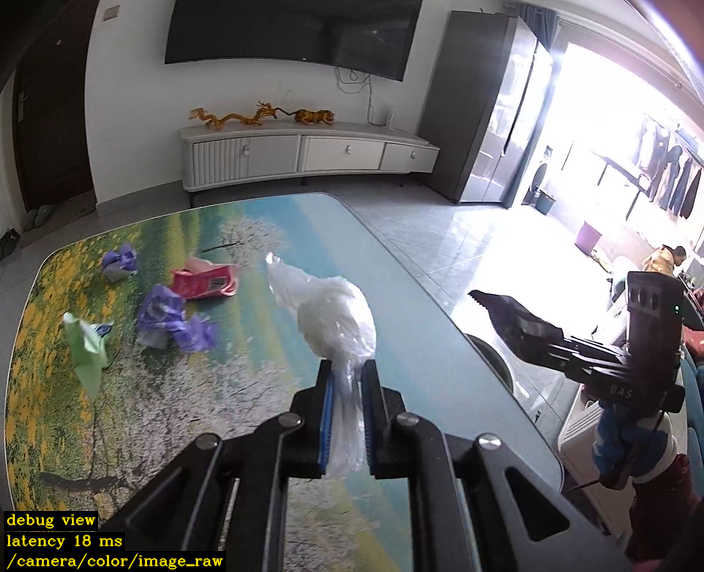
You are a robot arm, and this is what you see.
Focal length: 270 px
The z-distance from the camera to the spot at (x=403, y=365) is 25.6 centimeters.
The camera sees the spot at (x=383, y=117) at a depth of 172.6 centimeters.
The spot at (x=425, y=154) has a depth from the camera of 181.1 centimeters.
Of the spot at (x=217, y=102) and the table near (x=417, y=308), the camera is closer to the table near (x=417, y=308).
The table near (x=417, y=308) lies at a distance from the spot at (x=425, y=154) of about 192.4 centimeters.
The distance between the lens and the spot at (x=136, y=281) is 25.7 centimeters.
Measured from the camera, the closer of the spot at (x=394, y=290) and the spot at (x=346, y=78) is the spot at (x=394, y=290).
